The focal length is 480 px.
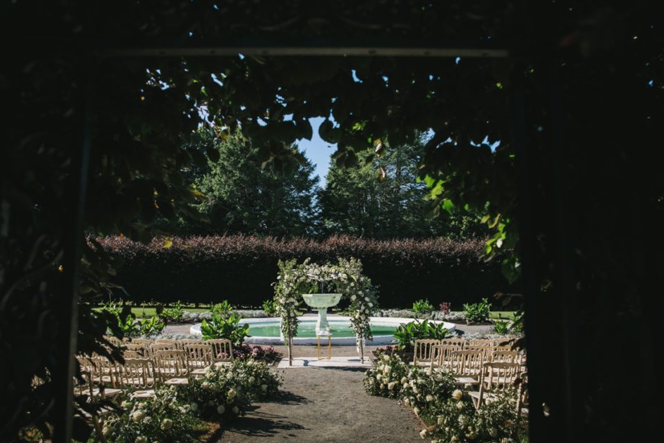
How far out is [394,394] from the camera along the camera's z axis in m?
8.21

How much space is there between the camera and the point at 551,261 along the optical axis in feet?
6.48

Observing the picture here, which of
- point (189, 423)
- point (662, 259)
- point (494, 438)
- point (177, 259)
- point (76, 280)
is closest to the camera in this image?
point (76, 280)

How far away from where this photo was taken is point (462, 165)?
294 centimetres

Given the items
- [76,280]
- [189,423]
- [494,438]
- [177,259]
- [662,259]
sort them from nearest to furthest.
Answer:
1. [76,280]
2. [662,259]
3. [494,438]
4. [189,423]
5. [177,259]

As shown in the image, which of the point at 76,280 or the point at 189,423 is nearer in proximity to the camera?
the point at 76,280

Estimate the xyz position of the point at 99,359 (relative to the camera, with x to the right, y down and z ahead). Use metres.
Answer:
(-3.10, 1.84, 6.37)

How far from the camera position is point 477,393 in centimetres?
688

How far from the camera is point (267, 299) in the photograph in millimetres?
22300

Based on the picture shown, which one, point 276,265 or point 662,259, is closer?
point 662,259

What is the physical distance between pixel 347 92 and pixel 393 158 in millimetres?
41644

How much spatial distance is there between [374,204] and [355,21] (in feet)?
131

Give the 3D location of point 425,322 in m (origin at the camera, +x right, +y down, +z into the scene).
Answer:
(2.10, 2.29, 10.89)

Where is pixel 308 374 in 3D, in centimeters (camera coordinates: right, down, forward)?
(-49, 317, 993)

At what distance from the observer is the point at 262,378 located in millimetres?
8317

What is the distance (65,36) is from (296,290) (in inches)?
382

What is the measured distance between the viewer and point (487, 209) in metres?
3.34

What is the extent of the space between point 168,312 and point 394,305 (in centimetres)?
1053

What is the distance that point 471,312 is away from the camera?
18594 mm

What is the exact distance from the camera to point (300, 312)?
11.1m

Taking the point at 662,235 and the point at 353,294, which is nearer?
the point at 662,235

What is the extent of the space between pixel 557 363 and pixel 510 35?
144 cm

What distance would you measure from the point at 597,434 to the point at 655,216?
0.96 metres
